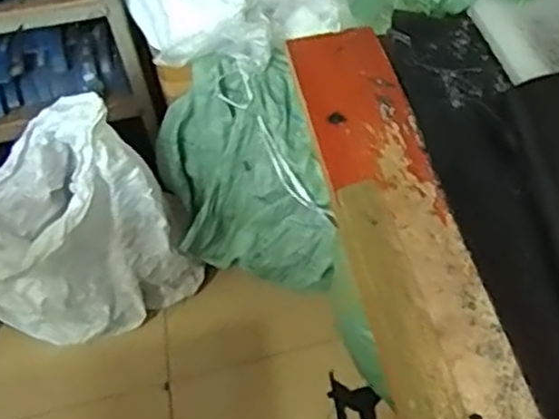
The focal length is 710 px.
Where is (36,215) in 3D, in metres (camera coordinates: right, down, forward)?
(-0.545, 0.009, 1.749)

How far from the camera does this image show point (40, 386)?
1788mm

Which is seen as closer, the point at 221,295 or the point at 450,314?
the point at 450,314

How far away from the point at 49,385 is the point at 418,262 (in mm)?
1375

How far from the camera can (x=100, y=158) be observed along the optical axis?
153.2cm

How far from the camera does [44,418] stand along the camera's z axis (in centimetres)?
174.8

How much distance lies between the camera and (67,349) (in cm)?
182.0

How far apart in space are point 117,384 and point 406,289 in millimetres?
1356

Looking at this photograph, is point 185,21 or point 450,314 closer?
point 450,314

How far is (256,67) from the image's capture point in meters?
1.570

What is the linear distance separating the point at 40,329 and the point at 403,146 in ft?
4.310

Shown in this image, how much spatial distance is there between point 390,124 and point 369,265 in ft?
0.725

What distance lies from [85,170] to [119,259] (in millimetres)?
306

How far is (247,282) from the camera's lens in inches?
71.31

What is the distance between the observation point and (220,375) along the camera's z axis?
1745mm

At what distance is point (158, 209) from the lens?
1.688 metres

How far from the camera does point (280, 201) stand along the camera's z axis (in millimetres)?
1614

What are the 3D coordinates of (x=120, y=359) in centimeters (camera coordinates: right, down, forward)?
(-36.9, 35.6, 180.9)

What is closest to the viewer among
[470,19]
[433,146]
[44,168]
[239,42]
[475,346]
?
[475,346]

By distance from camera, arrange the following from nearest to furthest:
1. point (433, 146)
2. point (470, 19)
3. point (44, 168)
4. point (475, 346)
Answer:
point (475, 346) → point (433, 146) → point (470, 19) → point (44, 168)

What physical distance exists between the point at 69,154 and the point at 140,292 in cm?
39.1

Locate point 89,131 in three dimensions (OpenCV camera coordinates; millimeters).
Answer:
(-364, -157, 1468)
